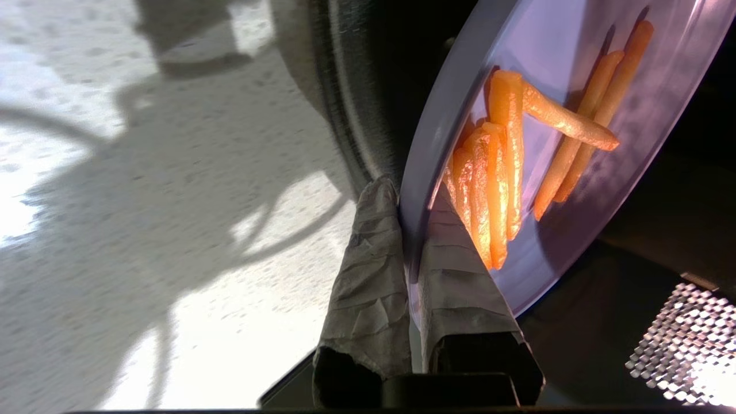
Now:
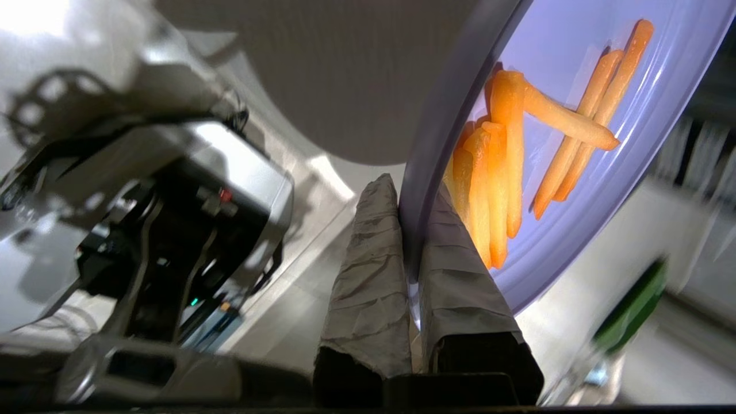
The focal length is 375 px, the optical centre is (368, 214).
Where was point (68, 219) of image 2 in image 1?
out of view
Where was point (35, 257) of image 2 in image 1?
out of view
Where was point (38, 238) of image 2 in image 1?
out of view
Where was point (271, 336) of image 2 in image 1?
out of view
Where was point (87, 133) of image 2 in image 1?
out of view
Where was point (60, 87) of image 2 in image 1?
out of view
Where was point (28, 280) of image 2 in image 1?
out of view
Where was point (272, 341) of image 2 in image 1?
out of view
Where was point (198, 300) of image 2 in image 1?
out of view
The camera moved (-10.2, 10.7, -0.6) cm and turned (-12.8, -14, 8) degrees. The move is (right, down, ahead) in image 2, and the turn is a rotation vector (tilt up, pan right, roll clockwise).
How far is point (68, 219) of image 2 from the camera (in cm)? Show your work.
Match in image 1: out of view, so can't triangulate
Depth ≈ 71.7 cm
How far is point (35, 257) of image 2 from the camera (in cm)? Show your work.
Match in image 1: out of view, so can't triangulate
Depth ≈ 71.6 cm
